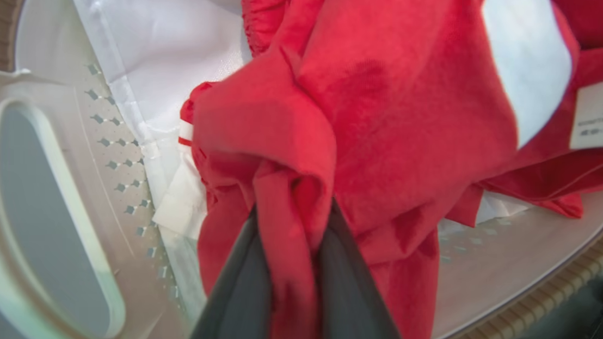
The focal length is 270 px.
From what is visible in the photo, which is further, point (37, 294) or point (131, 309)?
point (131, 309)

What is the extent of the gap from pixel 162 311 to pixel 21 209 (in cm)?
7.9

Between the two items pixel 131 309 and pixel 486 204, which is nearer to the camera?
pixel 131 309

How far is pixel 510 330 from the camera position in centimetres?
11.8

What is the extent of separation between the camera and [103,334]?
93 millimetres

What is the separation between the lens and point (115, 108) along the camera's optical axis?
139mm

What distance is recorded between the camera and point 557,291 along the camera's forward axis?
0.125m

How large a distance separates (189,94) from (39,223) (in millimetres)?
107

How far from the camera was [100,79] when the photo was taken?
4.97 inches

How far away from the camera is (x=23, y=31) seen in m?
0.085

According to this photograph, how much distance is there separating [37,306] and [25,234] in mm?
23

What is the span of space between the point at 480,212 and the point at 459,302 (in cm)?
7.3

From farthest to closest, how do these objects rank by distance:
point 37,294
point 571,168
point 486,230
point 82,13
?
1. point 486,230
2. point 571,168
3. point 82,13
4. point 37,294

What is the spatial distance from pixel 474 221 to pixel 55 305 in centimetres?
21.1

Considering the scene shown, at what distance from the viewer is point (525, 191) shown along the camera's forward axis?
0.151 m

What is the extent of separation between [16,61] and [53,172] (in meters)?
0.043

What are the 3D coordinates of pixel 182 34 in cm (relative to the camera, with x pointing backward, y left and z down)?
(-14.5, 6.9, -7.9)

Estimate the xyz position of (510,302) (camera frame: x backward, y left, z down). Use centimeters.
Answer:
(-12.8, -10.0, 6.3)

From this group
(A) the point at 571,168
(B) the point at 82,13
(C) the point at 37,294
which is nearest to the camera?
(C) the point at 37,294

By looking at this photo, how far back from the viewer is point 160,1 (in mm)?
124

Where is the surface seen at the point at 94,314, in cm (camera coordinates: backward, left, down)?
(-9.3, 7.7, 5.5)

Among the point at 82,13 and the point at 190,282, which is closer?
the point at 82,13

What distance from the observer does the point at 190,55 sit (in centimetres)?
15.7
